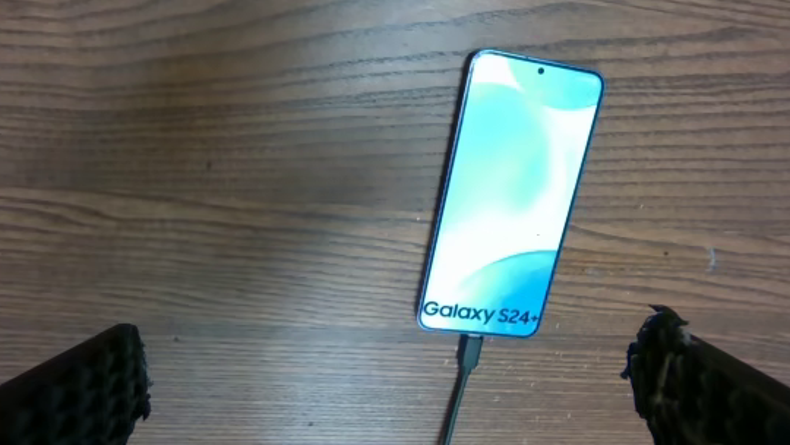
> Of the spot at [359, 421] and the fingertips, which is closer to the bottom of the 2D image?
the spot at [359, 421]
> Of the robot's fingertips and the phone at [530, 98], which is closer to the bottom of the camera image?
the robot's fingertips
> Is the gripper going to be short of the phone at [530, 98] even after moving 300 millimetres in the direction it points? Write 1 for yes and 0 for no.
0
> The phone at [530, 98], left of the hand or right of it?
right
